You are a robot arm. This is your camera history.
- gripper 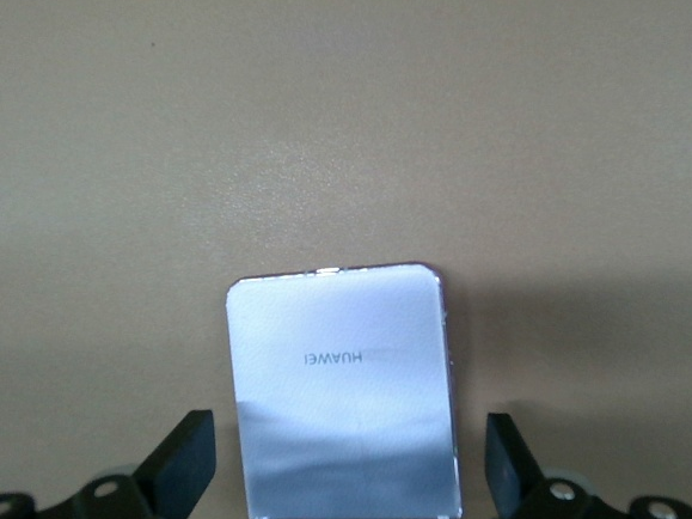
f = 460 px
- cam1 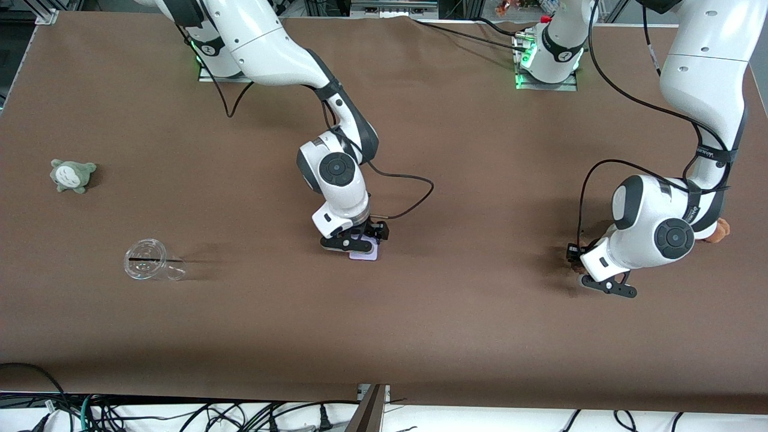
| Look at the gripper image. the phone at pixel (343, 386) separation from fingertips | 0.02 m |
